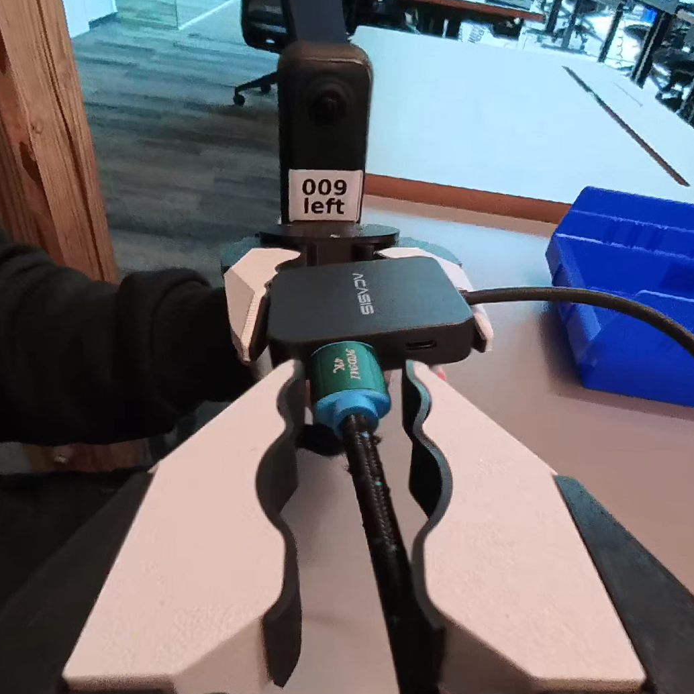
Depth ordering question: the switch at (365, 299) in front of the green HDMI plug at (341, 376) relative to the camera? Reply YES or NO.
NO
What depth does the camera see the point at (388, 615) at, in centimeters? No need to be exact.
10 cm
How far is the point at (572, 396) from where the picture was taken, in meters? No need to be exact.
0.46 m
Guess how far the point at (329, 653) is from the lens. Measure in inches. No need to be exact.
10 in
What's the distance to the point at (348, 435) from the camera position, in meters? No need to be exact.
0.13 m
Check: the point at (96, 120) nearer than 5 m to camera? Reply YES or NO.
YES
